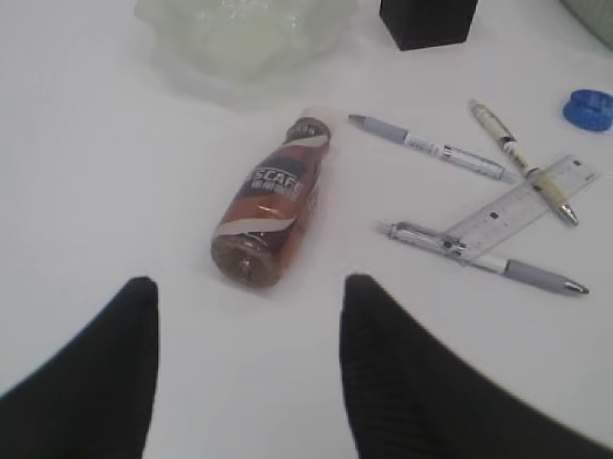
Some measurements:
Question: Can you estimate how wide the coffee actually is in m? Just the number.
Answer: 0.054

